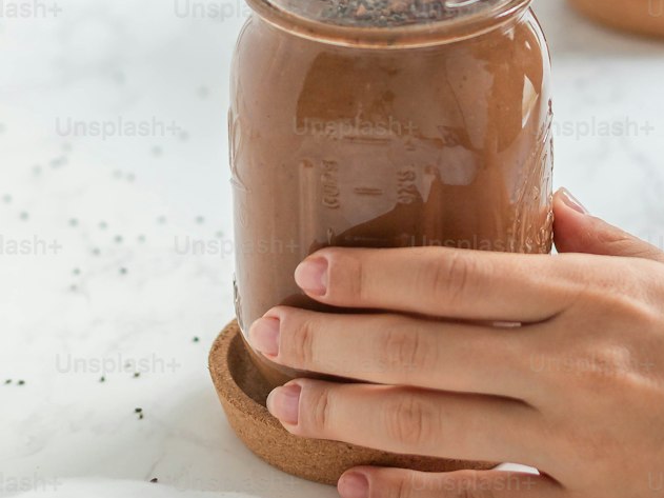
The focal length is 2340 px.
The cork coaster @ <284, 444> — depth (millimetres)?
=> approximately 593 mm
